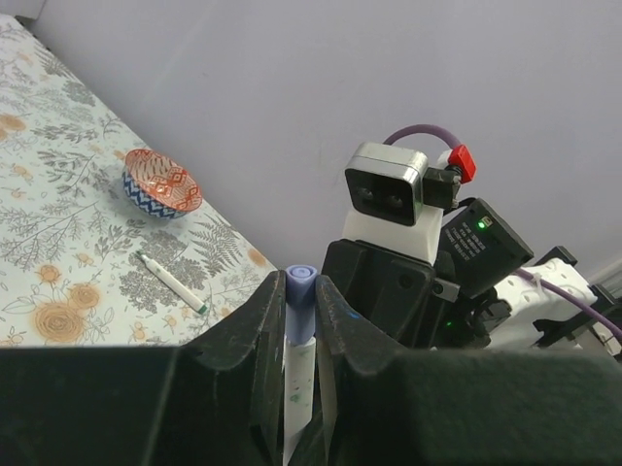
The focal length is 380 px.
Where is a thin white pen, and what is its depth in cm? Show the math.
Position in the image: (154, 267)
Endpoints: (136, 252), (204, 311)
Size in the image = √((204 - 136)² + (311 - 252)²) = 90 px
Actual size ≈ 11.3 cm
Distance from the camera = focal length · actual size / size in the image = 380 · 11.3 / 90 = 47.7 cm
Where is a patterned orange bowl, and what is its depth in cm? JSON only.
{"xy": [160, 186], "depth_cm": 57.3}
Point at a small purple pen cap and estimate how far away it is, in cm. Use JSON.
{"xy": [298, 276], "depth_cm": 14.1}
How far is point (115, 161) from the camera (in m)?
0.572
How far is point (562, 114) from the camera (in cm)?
57.6
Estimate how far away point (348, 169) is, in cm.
21.1
